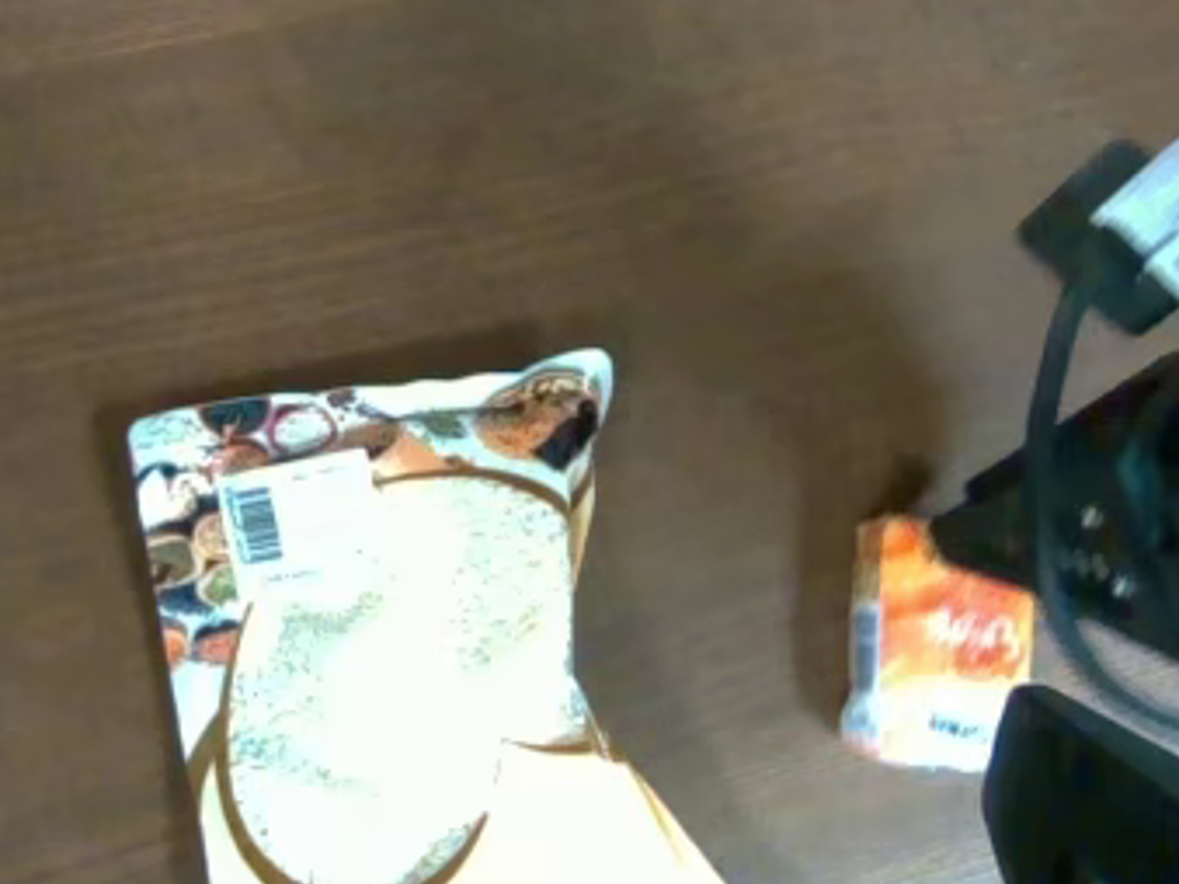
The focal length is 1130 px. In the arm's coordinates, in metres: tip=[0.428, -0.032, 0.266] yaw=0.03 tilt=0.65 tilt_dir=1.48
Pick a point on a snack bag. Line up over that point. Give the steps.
Snack bag: at (940, 621)
Going straight down, the gripper lands at: (357, 626)
Gap right in the picture: about 0.185 m
Gap up in the picture: about 0.002 m
Picture right, in the arm's axes = (cos(yaw), sin(yaw)) = (cos(0.03), sin(0.03)) = (1.000, 0.030)
Picture up, in the arm's axes = (-sin(yaw), cos(yaw)) = (-0.030, 1.000)
Move = gap right * picture right + gap up * picture up = 0.185 * (1.000, 0.030) + 0.002 * (-0.030, 1.000) = (0.185, 0.008) m
Goal = tip + move = (0.428, -0.032) + (0.185, 0.008) = (0.613, -0.024) m
Length of the move = sqrt(0.185^2 + 0.008^2) = 0.185 m
Lined up before the move (within 0.02 m)? 0.185 >= 0.02, so no
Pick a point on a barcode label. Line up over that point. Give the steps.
Barcode label: at (290, 506)
Going straight down, the gripper lands at: (357, 626)
Gap right in the picture: about -0.021 m
Gap up in the picture: about 0.037 m
Picture right, in the arm's axes = (cos(yaw), sin(yaw)) = (cos(0.03), sin(0.03)) = (1.000, 0.030)
Picture up, in the arm's axes = (-sin(yaw), cos(yaw)) = (-0.030, 1.000)
Move = gap right * picture right + gap up * picture up = -0.021 * (1.000, 0.030) + 0.037 * (-0.030, 1.000) = (-0.022, 0.036) m
Goal = tip + move = (0.428, -0.032) + (-0.022, 0.036) = (0.406, 0.004) m
Length of the move = sqrt((-0.022)^2 + 0.036^2) = 0.042 m
Lined up before the move (within 0.02 m)? 0.042 >= 0.02, so no
